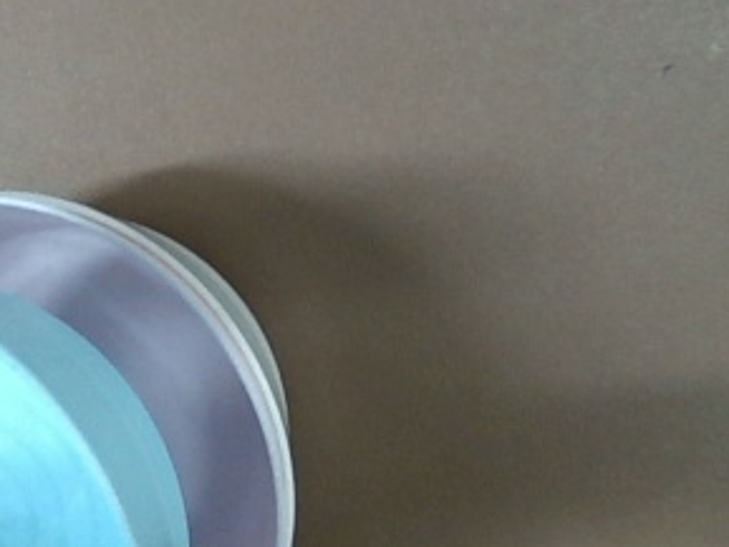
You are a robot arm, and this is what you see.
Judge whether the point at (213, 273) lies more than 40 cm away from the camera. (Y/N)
N

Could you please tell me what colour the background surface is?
Brown

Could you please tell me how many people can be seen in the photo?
There are no people in view.

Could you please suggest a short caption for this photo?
Round objects on a plain surface

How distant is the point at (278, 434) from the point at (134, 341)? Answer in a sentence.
The distance separating the point at (134, 341) and the point at (278, 434) is roughly 4.0 cm.

